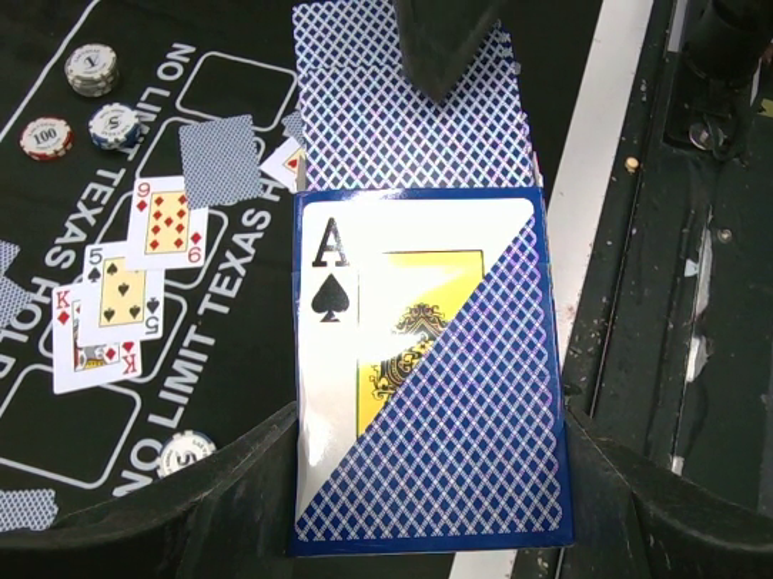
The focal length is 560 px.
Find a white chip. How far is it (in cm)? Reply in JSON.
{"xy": [188, 448], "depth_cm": 37.8}
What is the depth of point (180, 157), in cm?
47.2
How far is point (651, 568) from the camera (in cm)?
3.2
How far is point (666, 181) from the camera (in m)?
0.48
